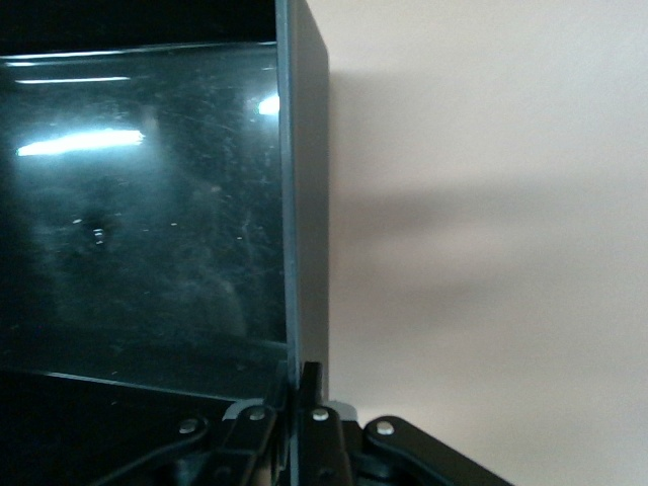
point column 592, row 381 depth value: 311 millimeters
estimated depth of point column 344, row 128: 267 millimeters
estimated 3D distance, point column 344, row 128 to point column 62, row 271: 212 millimeters
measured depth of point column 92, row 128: 233 millimeters
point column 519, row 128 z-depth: 266 millimeters
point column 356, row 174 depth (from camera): 275 millimeters
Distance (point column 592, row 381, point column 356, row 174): 252 millimeters
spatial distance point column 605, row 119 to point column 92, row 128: 332 millimeters
